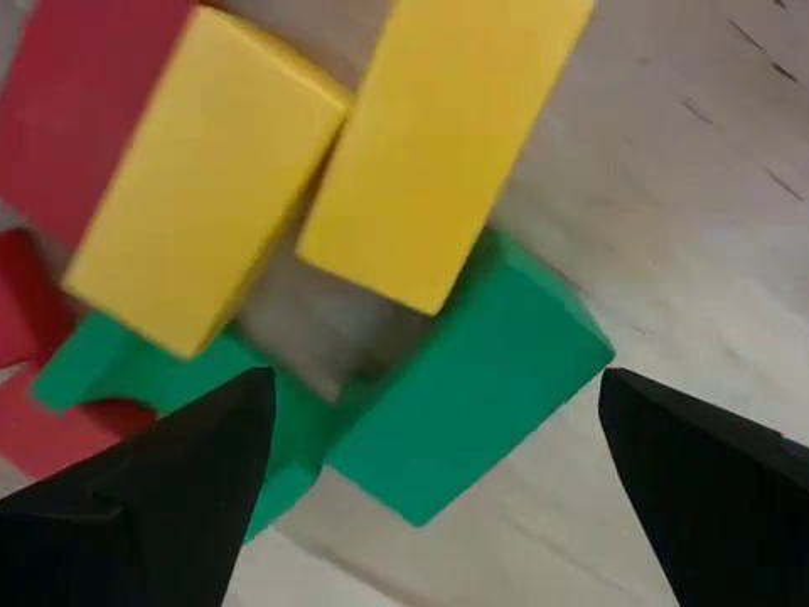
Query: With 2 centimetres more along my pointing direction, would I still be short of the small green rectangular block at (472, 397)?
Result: no
